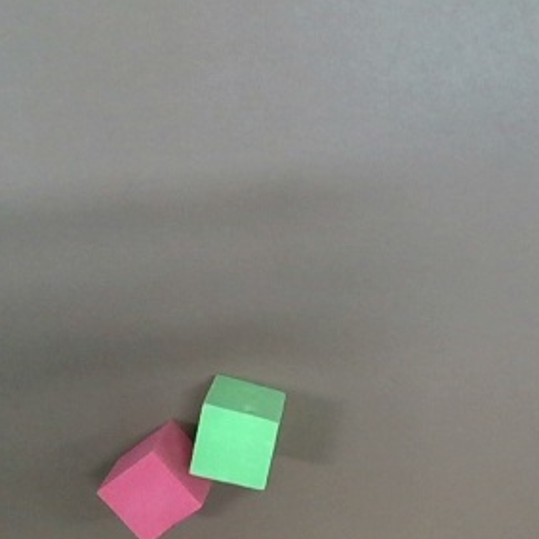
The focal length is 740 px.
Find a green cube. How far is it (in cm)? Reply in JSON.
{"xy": [240, 412], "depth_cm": 55.1}
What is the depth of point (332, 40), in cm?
53.6
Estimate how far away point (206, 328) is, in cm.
59.4
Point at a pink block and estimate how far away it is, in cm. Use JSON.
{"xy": [151, 492], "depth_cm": 56.8}
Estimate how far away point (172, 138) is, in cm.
55.6
